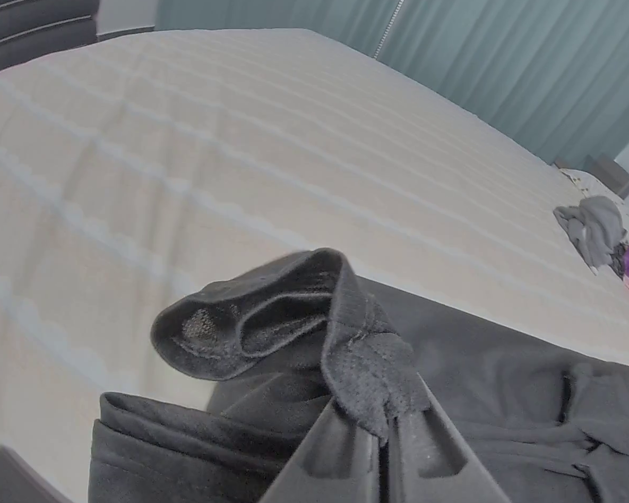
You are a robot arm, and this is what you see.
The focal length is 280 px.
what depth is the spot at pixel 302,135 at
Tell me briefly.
The depth is 35.3 centimeters.
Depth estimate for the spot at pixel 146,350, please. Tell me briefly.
Looks like 15.1 centimeters.
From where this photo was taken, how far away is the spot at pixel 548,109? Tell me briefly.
Estimated at 108.2 centimeters.
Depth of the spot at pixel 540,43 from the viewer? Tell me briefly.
87.5 centimeters or so.
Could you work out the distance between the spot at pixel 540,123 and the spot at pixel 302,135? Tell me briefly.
I get 166.2 centimeters.
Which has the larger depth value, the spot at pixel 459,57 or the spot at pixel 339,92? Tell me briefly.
Probably the spot at pixel 459,57.
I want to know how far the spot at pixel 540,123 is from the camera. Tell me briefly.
That's 115.8 centimeters.
